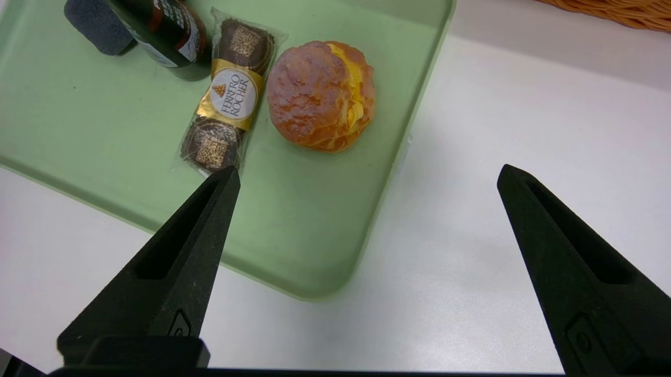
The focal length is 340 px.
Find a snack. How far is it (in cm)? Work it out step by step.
Location: (320, 92)
Edge pixels: (266, 96), (374, 96)
Size in pixels = 374 - 266 = 108 px
Physical size ~ 7.2 cm
Depth = focal length * physical size / size in pixels = 340 * 7.2 / 108 = 22.7 cm
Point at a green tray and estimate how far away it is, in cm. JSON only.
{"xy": [96, 109], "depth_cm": 29.4}
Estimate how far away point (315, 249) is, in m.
0.254
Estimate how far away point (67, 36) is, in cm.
30.6
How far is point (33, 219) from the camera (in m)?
0.293
